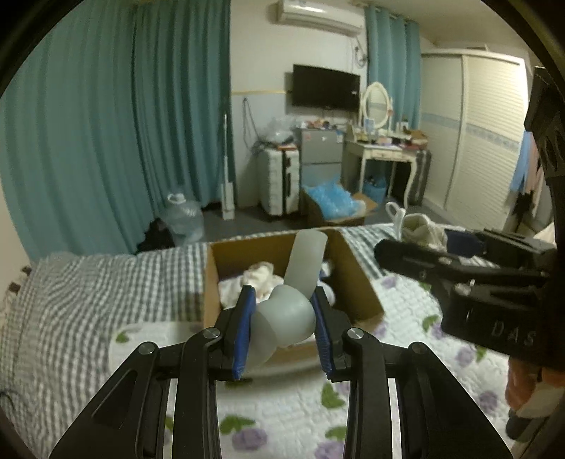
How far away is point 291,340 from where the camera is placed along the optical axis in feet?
0.32

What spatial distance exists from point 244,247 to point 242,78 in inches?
75.75

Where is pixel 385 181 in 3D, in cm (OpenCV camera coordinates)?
(114.6, -61.6, 214.1)

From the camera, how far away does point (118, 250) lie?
3.936ft

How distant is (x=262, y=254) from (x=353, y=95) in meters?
2.19

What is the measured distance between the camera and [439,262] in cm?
8.3

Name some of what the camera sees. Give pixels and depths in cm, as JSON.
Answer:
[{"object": "open cardboard box", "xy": [357, 279], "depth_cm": 30.7}, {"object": "rolled pale grey sock", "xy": [286, 318], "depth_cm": 9.8}]

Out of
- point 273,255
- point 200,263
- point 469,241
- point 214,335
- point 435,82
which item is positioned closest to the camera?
point 214,335

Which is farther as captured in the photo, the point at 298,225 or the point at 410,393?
the point at 298,225

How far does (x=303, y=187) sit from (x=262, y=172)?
1.266ft

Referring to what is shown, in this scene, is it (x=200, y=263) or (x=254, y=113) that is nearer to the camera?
(x=200, y=263)

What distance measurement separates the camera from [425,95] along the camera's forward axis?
72.24 inches

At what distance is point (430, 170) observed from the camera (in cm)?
213.5

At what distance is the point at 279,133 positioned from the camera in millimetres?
1644

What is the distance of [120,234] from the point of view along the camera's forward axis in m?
1.25

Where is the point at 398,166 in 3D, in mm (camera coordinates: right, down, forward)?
(1371, -832, 2198)

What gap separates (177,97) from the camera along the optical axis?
1.52 m

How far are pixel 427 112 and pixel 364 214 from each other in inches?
71.18
